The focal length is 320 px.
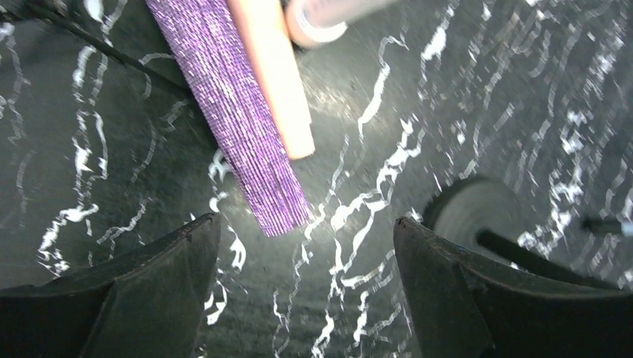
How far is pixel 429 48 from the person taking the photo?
0.261 metres

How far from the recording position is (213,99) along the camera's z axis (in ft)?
0.606

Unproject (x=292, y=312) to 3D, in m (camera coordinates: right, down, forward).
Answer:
(-0.016, 0.116, 0.286)

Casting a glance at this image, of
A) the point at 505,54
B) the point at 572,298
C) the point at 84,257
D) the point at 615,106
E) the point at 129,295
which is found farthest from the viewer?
the point at 615,106

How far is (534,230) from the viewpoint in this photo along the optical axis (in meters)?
0.342

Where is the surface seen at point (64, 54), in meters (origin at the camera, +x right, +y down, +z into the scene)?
(-0.152, -0.079, 0.197)

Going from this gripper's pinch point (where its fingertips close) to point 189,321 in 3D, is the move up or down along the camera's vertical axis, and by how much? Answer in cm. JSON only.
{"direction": "down", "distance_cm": 3.1}

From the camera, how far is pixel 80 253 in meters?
0.227

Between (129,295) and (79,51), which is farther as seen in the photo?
(79,51)

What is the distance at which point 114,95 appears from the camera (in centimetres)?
21.0

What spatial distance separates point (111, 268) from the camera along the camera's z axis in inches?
3.30

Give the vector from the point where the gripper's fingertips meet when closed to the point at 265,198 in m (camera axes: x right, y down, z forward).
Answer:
(-0.026, -0.008, 0.053)

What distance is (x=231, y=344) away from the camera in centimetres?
27.8

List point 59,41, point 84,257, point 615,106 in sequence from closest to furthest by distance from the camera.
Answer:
point 59,41, point 84,257, point 615,106

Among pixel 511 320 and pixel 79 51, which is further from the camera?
pixel 79 51

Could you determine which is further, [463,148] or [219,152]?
[463,148]

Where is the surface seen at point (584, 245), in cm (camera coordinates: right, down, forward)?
(31.7, 7.4, 37.0)

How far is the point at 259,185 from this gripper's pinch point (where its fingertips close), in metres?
0.061

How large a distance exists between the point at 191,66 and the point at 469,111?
0.232 meters

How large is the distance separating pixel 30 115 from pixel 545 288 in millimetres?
270

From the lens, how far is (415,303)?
4.64 inches

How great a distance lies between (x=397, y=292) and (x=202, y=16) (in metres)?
0.280

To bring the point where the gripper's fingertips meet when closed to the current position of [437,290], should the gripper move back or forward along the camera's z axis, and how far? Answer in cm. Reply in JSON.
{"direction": "back", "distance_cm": 5.1}

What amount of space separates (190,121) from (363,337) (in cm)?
25.3

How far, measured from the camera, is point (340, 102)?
0.826 ft

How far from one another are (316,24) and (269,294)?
212mm

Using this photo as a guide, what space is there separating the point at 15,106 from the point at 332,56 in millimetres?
210
